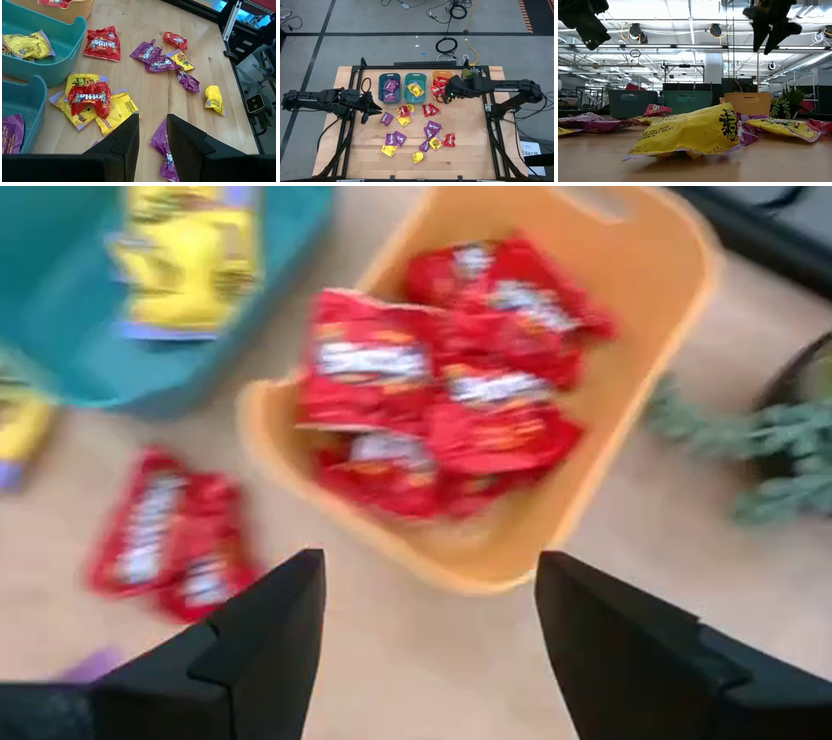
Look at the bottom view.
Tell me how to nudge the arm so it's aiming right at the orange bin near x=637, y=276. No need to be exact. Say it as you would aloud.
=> Right: twelve centimetres, up: five centimetres
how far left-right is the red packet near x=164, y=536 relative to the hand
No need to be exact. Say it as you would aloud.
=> Left: twelve centimetres
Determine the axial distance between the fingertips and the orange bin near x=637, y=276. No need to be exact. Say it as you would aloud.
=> Twenty-one centimetres
